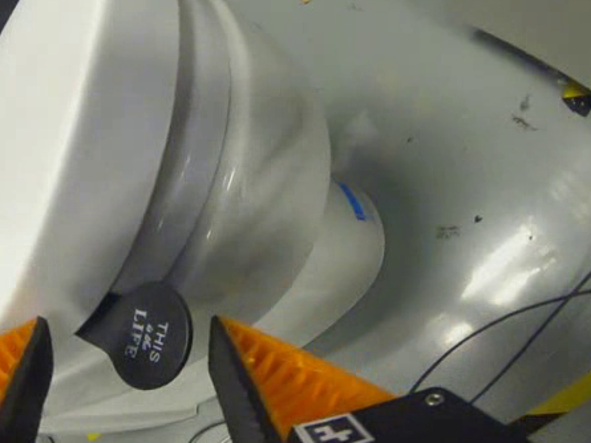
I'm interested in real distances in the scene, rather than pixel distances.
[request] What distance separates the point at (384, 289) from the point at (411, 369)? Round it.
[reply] 0.13 m
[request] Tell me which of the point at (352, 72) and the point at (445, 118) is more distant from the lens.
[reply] the point at (352, 72)
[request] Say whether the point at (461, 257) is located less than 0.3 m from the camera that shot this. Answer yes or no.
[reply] no
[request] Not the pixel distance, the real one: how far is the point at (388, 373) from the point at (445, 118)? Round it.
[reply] 0.38 m
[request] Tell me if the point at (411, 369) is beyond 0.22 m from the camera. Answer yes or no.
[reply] yes
